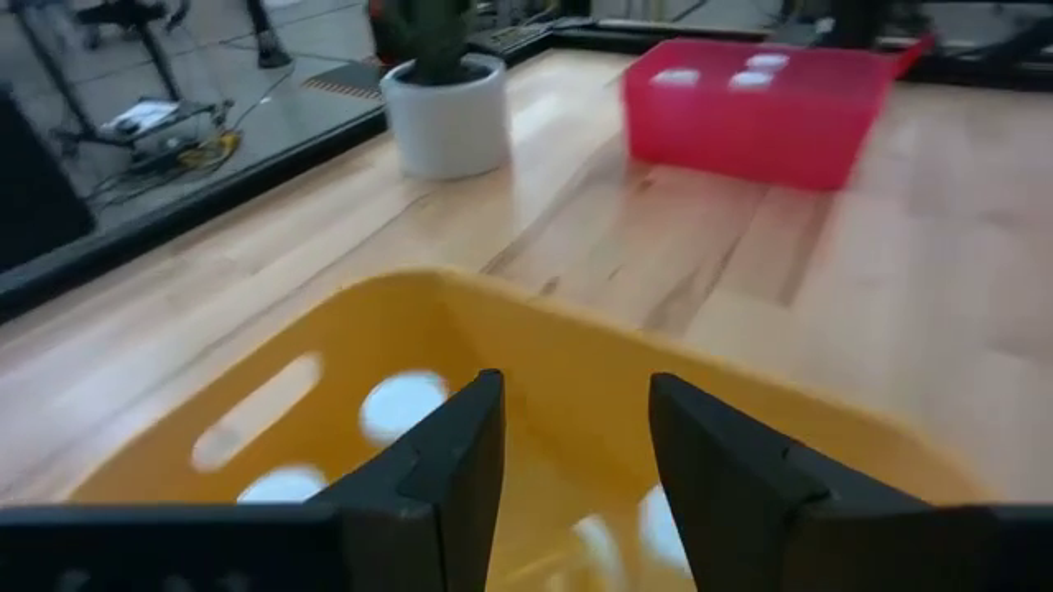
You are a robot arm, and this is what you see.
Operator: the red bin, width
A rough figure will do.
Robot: 7 in
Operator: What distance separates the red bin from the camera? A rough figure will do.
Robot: 14 in
